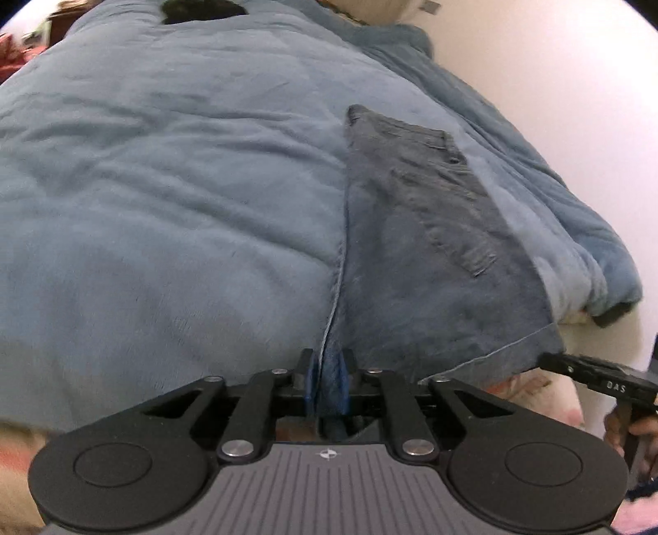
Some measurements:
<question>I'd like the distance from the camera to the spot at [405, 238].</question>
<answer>roughly 252 mm</answer>
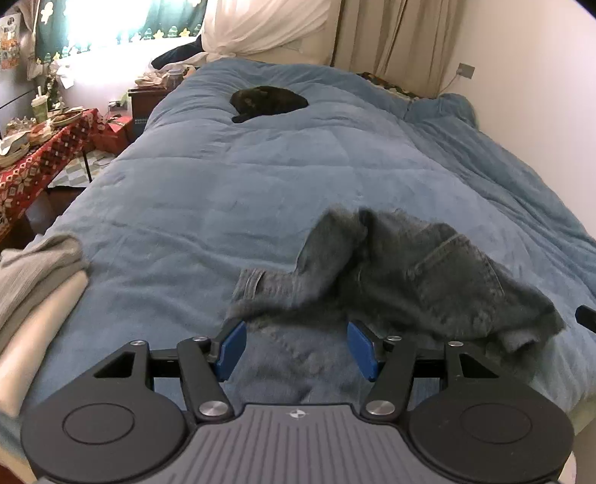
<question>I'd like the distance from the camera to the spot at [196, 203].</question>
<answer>roughly 484 mm</answer>
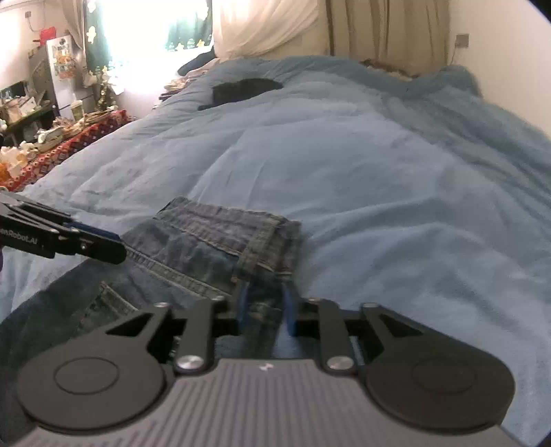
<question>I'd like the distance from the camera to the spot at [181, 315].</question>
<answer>roughly 89 mm</answer>
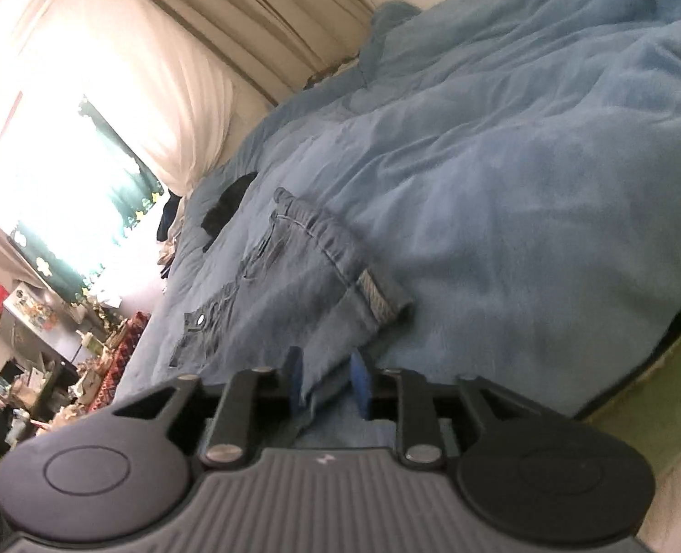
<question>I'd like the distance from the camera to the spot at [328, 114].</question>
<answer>roughly 1011 mm</answer>
